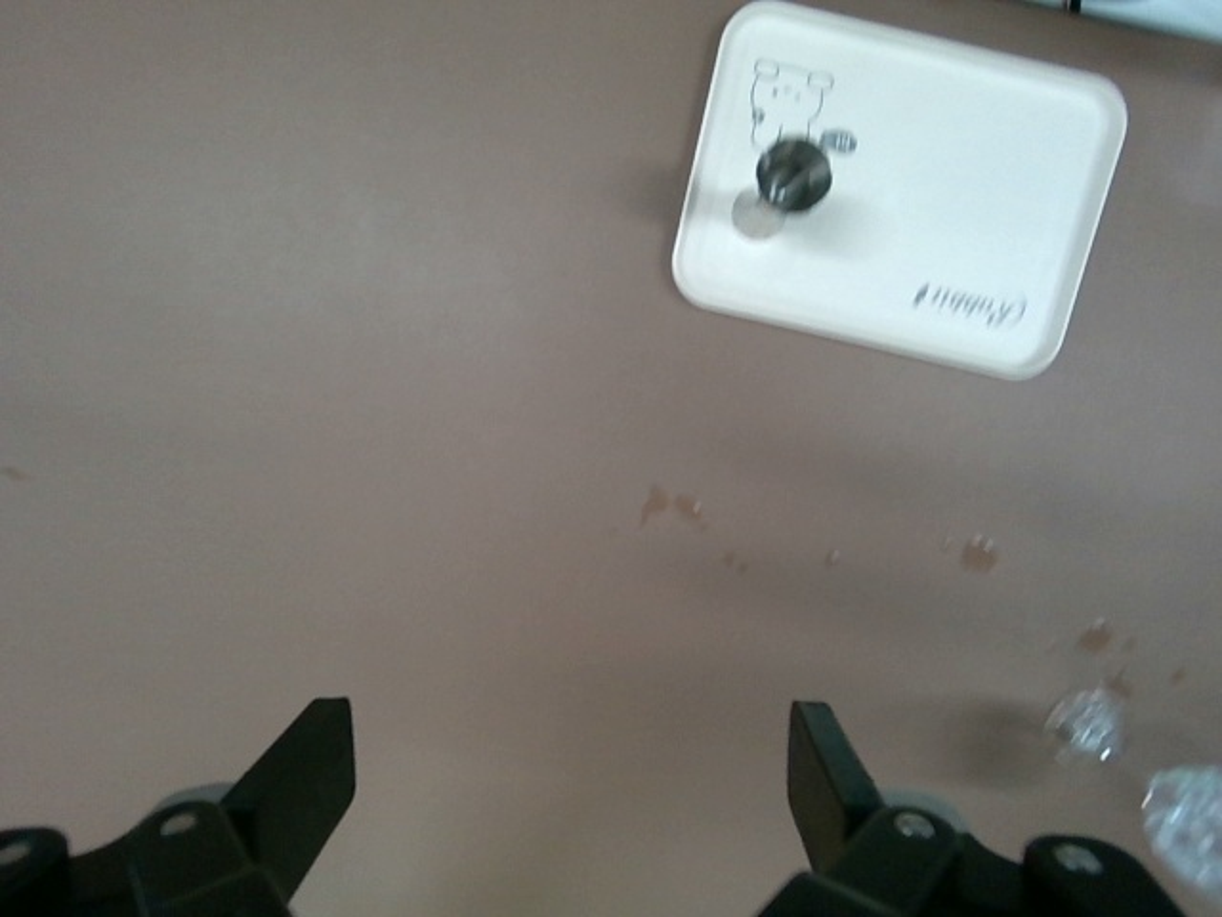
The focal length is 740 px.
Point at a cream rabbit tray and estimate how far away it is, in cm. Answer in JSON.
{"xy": [957, 170], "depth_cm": 55.4}
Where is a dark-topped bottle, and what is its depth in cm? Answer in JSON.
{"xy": [791, 174], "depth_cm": 52.9}
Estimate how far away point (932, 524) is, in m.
0.60
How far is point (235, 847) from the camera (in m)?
0.10
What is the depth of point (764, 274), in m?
0.57
